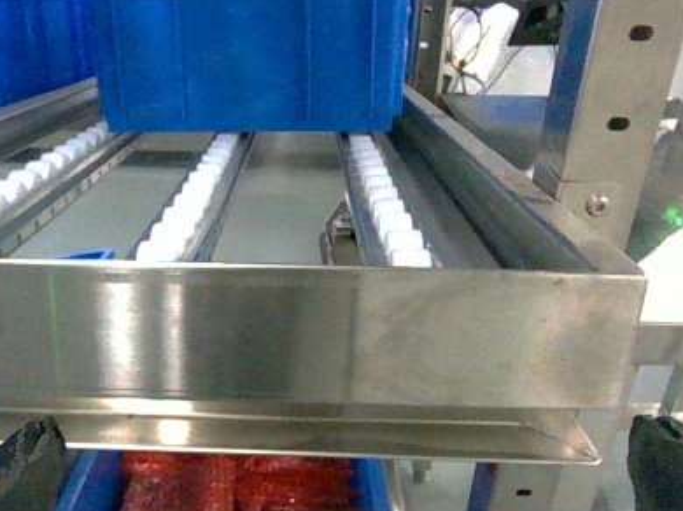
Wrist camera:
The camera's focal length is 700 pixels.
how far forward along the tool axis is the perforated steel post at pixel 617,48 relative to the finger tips 13.0in
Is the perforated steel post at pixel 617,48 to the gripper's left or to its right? right
